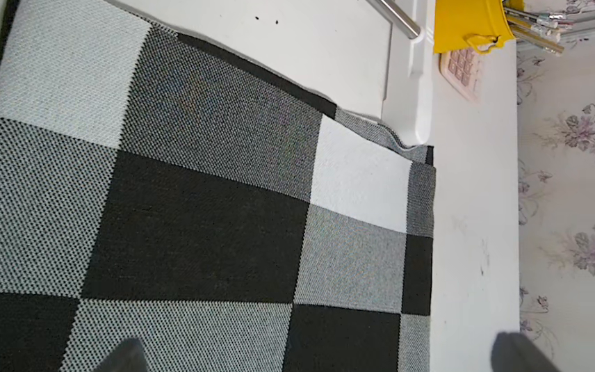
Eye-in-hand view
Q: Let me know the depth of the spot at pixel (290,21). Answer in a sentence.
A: The depth of the spot at pixel (290,21) is 39.1 cm.
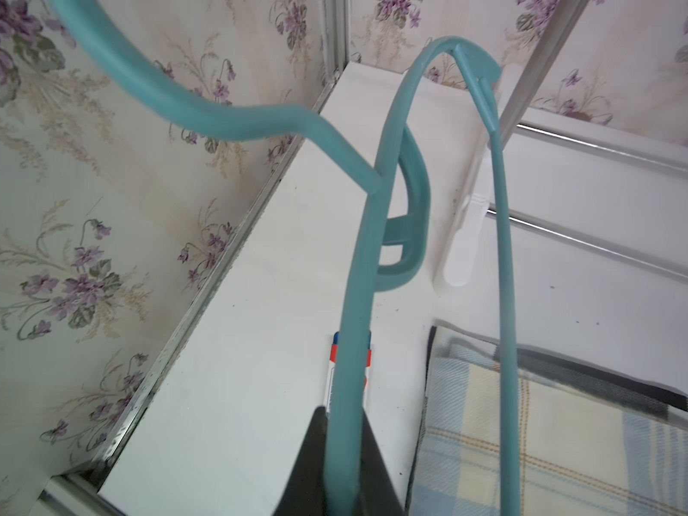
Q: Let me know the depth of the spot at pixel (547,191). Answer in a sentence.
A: The depth of the spot at pixel (547,191) is 42.4 cm.
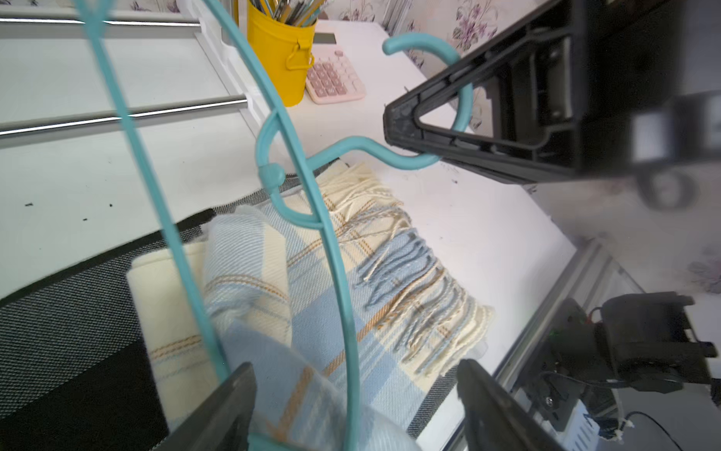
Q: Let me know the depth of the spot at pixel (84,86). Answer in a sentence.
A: The depth of the spot at pixel (84,86) is 31.3 cm.
